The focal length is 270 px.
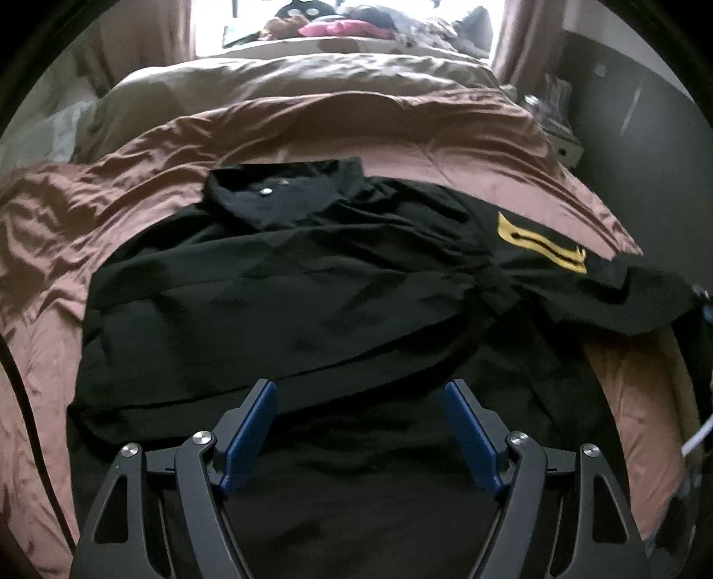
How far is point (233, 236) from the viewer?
29.0cm

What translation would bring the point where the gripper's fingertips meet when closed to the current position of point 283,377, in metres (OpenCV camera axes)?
(-0.059, 0.019, 0.074)

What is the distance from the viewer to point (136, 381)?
18.4cm

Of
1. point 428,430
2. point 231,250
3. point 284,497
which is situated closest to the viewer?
point 284,497

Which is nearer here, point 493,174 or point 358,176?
point 358,176

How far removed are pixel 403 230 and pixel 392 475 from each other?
0.24 meters

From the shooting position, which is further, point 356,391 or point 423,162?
point 423,162

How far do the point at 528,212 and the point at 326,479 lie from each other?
0.47 metres

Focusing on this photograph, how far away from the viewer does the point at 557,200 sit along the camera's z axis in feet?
1.37

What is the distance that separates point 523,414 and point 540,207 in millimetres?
388

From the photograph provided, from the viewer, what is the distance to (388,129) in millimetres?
457

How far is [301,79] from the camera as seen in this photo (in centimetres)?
52.4

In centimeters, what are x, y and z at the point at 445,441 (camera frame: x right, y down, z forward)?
(6.7, 10.2, 18.4)

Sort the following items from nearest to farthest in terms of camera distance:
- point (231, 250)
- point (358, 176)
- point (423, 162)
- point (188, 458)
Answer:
point (188, 458) → point (231, 250) → point (358, 176) → point (423, 162)

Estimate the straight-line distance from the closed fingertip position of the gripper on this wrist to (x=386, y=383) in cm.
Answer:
8.1

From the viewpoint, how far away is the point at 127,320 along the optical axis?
0.708ft

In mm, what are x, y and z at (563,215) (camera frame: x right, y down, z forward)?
(391, -178, 391)

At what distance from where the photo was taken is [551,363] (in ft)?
0.72

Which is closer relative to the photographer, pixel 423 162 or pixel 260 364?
pixel 260 364

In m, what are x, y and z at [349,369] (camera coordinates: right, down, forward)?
(-0.007, 0.048, 0.212)

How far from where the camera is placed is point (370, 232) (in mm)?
289

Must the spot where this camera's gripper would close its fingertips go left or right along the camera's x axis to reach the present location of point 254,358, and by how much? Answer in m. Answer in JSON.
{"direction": "left", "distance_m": 0.086}

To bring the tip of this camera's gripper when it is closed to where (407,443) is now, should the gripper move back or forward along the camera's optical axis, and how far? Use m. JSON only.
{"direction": "forward", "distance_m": 0.054}

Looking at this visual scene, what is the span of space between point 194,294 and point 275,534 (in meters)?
0.23

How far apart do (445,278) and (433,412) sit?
128 millimetres

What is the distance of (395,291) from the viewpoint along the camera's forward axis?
0.837ft

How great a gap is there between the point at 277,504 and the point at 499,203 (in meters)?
0.48
